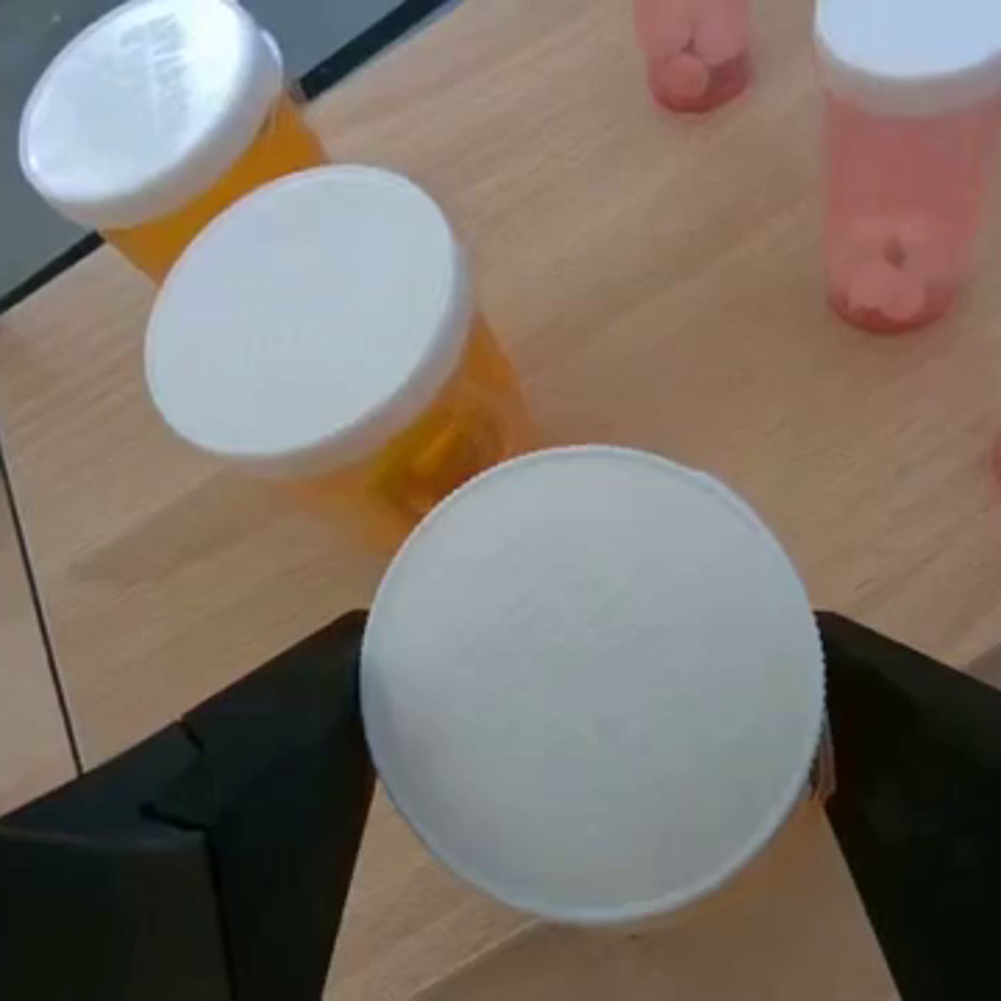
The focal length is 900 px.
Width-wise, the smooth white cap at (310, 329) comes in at 4.3 cm.
